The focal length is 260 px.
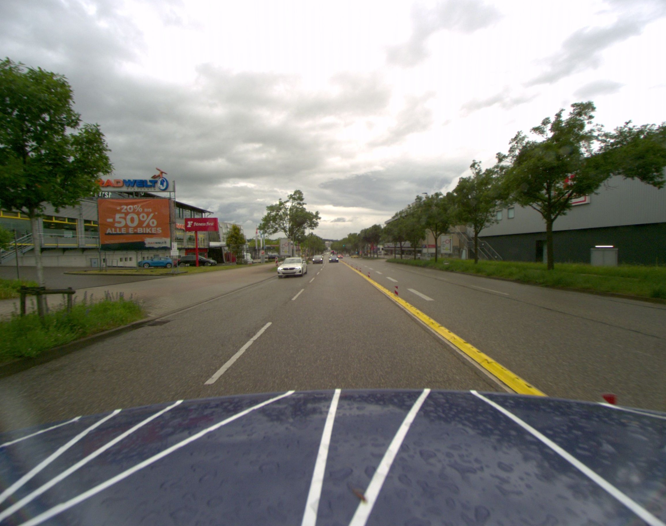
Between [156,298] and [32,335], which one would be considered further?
[156,298]

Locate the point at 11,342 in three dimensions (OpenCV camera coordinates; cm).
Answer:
(-534, 131, 455)

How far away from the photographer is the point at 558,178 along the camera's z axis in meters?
12.1

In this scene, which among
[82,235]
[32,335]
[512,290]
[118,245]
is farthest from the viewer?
[82,235]

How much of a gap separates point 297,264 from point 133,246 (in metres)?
12.1

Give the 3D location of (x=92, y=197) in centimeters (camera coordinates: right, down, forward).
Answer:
(-527, -143, 588)

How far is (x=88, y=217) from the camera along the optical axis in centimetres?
3025

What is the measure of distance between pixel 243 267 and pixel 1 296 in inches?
924

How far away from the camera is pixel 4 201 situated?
4.67m

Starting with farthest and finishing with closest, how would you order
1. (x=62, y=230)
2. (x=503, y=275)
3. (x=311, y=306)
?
(x=62, y=230) → (x=503, y=275) → (x=311, y=306)

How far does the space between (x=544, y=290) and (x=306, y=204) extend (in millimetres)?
25907

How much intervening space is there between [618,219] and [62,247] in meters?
51.5

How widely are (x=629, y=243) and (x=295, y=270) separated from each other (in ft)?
94.2

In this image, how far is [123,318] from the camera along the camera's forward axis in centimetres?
672

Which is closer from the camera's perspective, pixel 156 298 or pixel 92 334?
pixel 92 334

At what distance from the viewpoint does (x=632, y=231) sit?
22.0 metres

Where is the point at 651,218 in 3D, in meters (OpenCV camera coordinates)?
(25.40, -3.56, 20.35)

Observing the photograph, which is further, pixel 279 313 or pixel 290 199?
pixel 290 199

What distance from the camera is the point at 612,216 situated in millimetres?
23324

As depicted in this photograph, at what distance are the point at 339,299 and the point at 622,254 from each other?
28495 millimetres

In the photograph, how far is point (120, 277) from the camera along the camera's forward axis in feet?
58.5

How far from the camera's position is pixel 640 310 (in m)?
9.06

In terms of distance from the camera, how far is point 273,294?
1167cm
